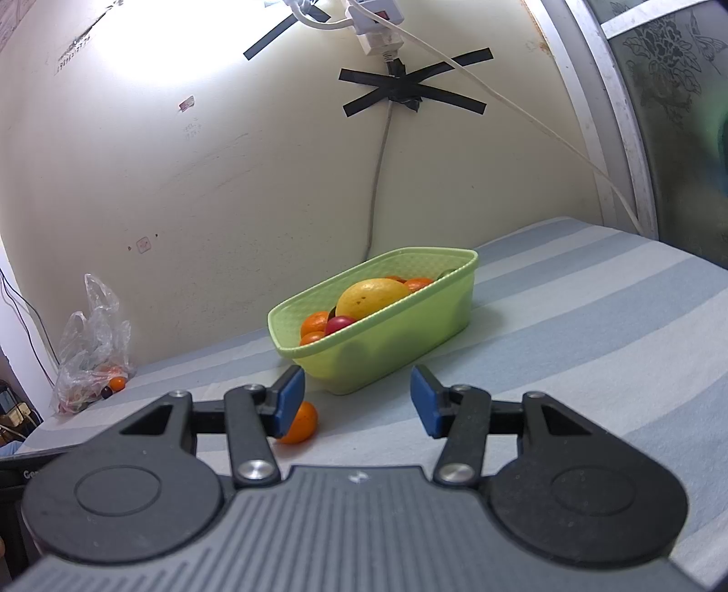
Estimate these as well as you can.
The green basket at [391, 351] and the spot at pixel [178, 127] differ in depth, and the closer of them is the green basket at [391, 351].
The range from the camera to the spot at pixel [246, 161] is 453 mm.
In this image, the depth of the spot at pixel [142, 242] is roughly 513 mm.
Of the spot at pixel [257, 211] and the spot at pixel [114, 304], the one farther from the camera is the spot at pixel [114, 304].
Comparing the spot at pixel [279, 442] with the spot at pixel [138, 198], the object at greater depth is the spot at pixel [138, 198].
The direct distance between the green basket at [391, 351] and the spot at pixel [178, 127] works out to 480 mm.
